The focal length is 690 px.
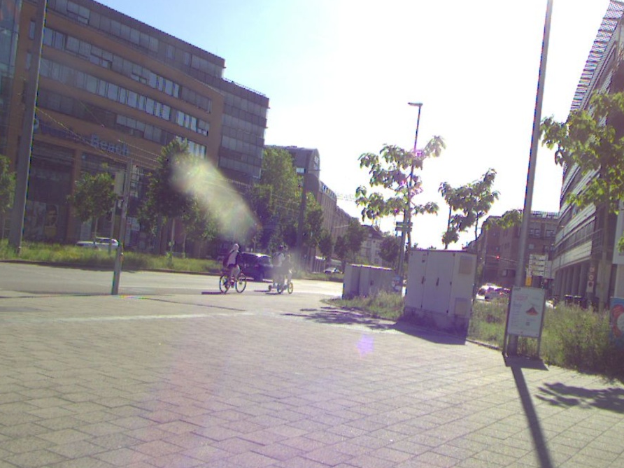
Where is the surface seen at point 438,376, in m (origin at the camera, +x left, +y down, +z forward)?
(-1.71, 1.84, 9.06)

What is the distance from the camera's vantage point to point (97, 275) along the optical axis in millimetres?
26533

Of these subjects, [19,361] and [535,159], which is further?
[535,159]

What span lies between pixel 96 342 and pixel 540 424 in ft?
19.4

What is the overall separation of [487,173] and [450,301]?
1616 cm

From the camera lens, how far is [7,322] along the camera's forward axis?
10.5 metres

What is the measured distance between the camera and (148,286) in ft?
81.8

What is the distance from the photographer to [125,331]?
1088 cm

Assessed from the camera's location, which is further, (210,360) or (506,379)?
(506,379)

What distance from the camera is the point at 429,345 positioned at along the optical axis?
13.0m

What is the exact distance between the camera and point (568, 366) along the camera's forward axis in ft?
37.3

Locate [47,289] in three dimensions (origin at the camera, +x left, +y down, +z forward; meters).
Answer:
(7.03, 1.45, 19.12)

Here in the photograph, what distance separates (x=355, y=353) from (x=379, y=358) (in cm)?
52

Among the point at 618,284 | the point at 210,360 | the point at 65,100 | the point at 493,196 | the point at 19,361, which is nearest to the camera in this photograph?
the point at 19,361

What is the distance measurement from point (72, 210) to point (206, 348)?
74.0 m

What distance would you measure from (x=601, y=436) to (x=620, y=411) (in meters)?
1.64

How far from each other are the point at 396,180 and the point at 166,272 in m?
15.9

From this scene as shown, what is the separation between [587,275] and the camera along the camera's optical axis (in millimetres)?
54711

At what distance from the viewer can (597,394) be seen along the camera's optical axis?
874 centimetres

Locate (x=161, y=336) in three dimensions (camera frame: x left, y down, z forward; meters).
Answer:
(2.27, 1.51, 10.65)

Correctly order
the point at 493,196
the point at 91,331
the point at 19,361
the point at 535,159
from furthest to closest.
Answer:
the point at 493,196, the point at 535,159, the point at 91,331, the point at 19,361

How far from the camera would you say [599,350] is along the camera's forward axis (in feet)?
37.4
